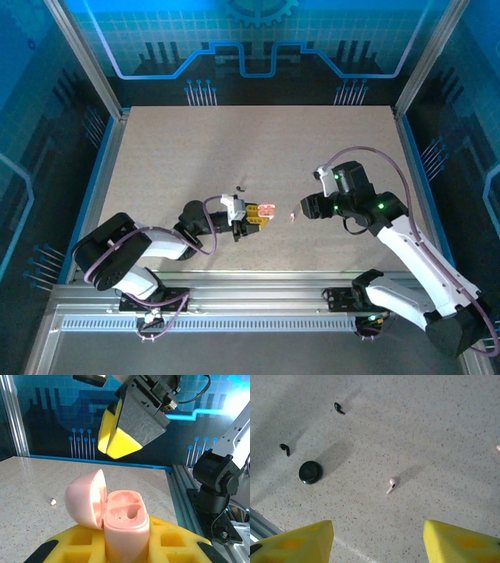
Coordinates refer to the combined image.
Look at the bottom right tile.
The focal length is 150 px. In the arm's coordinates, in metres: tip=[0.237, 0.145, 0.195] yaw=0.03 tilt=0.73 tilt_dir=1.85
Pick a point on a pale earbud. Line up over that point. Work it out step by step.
Pale earbud: at (391, 485)
Spot straight below the gripper: (399, 514)
Offset right in the picture ≈ -0.011 m
Offset up in the picture ≈ 0.051 m
Picture right, in the arm's axes = (cos(yaw), sin(yaw)) = (cos(0.03), sin(0.03)) = (1.000, 0.030)
Picture up, in the arm's axes = (-sin(yaw), cos(yaw)) = (-0.030, 1.000)
Move = offset right · picture right + offset up · picture up = -0.011 · (1.000, 0.030) + 0.051 · (-0.030, 1.000) = (-0.013, 0.051) m
Target = tip + move = (0.237, 0.145) + (-0.013, 0.051) = (0.224, 0.196) m
Length of the move = √((-0.013)² + 0.051²) = 0.053 m
Lined up before moving (within 0.02 m)? 0.053 ≥ 0.02, so no
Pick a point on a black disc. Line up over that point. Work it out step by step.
Black disc: at (310, 472)
Spot straight below the gripper: (399, 514)
Offset right in the picture ≈ -0.175 m
Offset up in the picture ≈ 0.081 m
Picture right, in the arm's axes = (cos(yaw), sin(yaw)) = (cos(0.03), sin(0.03)) = (1.000, 0.030)
Picture up, in the arm's axes = (-sin(yaw), cos(yaw)) = (-0.030, 1.000)
Move = offset right · picture right + offset up · picture up = -0.175 · (1.000, 0.030) + 0.081 · (-0.030, 1.000) = (-0.177, 0.076) m
Target = tip + move = (0.237, 0.145) + (-0.177, 0.076) = (0.060, 0.221) m
Length of the move = √((-0.177)² + 0.076²) = 0.193 m
Lined up before moving (within 0.02 m)? 0.193 ≥ 0.02, so no
